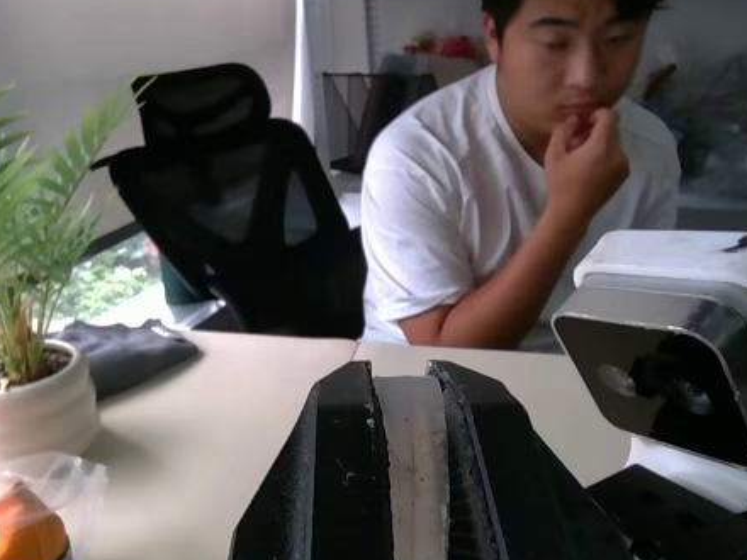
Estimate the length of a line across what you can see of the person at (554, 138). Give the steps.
Physical size ≈ 41.4 cm
Edges: (377, 138), (673, 138)
Size in the image = 673 - 377 = 296 px
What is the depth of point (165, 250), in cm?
123.5
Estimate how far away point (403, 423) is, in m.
0.087
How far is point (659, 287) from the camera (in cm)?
13.5
